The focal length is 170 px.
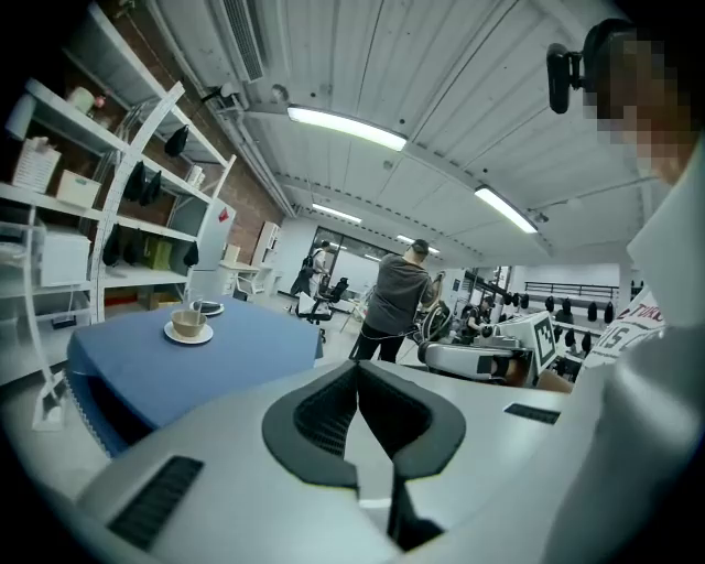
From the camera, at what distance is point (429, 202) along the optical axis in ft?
8.79

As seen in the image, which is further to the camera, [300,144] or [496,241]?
[496,241]

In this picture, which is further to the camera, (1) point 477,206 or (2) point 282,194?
(2) point 282,194

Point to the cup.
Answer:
(188,323)

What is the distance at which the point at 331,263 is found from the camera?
15.776 ft

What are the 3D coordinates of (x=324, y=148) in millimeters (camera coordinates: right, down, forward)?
(-435, -2008, 2126)

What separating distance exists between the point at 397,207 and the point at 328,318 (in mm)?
2612

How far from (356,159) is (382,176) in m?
0.52

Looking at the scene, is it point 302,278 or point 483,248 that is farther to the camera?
point 483,248

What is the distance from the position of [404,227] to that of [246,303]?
154.73 inches

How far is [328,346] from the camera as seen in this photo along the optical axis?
251.6 cm

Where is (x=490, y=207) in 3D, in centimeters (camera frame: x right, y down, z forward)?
(218.4, -114.7, 207.0)

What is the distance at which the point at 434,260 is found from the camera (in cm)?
451.0

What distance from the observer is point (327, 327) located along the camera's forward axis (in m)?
3.35

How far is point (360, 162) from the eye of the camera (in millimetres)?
2268

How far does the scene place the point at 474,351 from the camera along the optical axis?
0.13 m

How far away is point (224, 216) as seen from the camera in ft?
5.34

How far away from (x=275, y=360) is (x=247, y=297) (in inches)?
113.89
